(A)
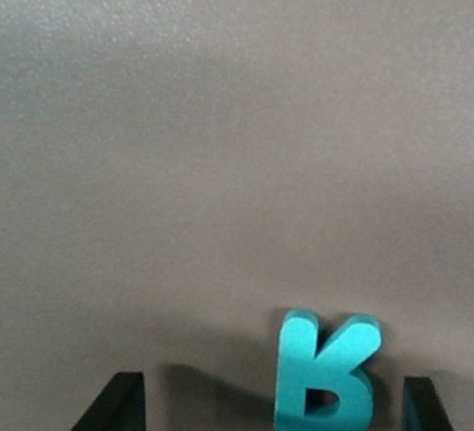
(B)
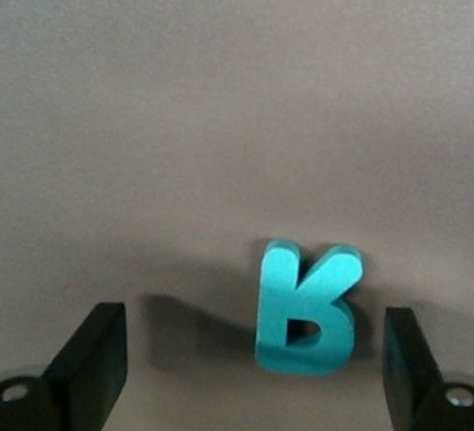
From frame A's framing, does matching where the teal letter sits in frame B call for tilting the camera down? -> Yes
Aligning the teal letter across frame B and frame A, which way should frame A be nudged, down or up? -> Up
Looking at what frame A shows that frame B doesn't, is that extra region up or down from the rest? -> Up
